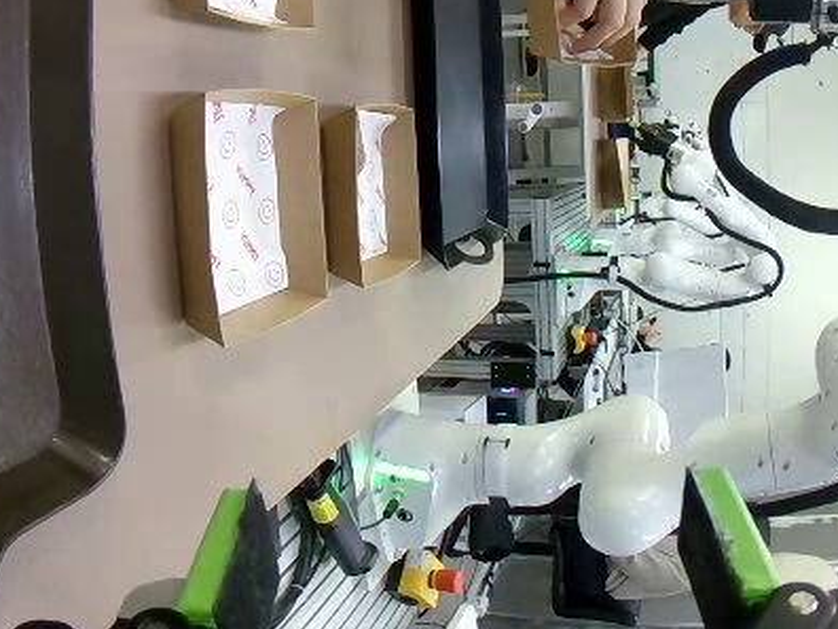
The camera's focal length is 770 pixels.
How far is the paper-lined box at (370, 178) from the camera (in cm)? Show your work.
True span ≈ 15.1 cm
Endpoints: (367, 107), (376, 282)
Span in the image = √((376 − 367)² + (282 − 107)²) = 175 px
Depth = focal length × true span ÷ span in the image = 770 × 15.1 ÷ 175 = 66.4 cm
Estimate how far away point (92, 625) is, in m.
0.322
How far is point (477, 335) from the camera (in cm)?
268.4
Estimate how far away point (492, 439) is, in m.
1.029
